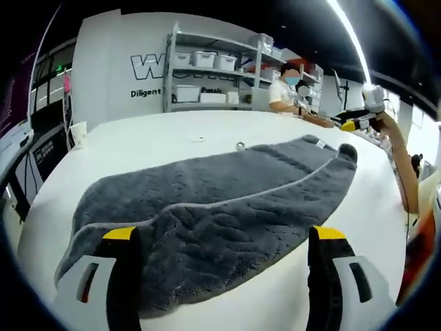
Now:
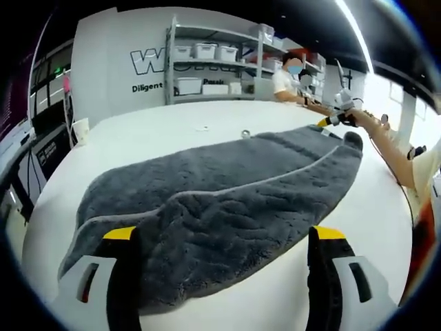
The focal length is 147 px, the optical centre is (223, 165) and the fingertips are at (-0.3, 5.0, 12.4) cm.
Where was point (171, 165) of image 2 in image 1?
[165, 175]
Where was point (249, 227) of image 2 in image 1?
[239, 240]
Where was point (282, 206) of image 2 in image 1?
[272, 220]
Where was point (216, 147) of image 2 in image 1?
[211, 159]
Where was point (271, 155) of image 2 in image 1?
[265, 168]
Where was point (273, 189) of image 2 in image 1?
[264, 203]
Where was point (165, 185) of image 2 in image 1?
[159, 196]
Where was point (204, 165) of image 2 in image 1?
[198, 177]
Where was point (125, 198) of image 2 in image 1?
[121, 206]
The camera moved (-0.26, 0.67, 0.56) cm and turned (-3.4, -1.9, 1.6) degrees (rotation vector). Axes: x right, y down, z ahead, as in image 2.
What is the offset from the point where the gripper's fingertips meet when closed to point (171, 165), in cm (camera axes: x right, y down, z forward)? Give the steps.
Match in image 1: (165, 175)
Lens distortion: small
With the camera's turn undone = (165, 175) rotated by (3.4, 1.9, -1.6) degrees = (171, 168)
Shift in y = 168 − 165 = 3 px, too small to triangulate
Depth by eye ≈ 22.4 cm
Right of the camera ≈ -8.3 cm
Down from the camera ≈ -0.1 cm
From the fingertips = (right, down, depth) − fingertips = (-8.3, -0.1, 22.4) − (-0.3, 5.0, 12.4) = (-8.0, -5.1, 10.0) cm
Between the fingers? no
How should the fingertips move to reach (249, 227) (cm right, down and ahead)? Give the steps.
Match in image 1: (239, 240)
Lens distortion: small
With the camera's turn undone = (239, 240) rotated by (3.4, 1.9, -1.6) degrees = (245, 229)
Shift in x = 245 − 249 = -4 px, too small to triangulate
Depth by eye ≈ 13.1 cm
Right of the camera ≈ 2.5 cm
Down from the camera ≈ 6.0 cm
From the fingertips = (right, down, depth) − fingertips = (2.5, 6.0, 13.1) − (-0.3, 5.0, 12.4) = (2.8, 1.0, 0.7) cm
Between the fingers? maybe
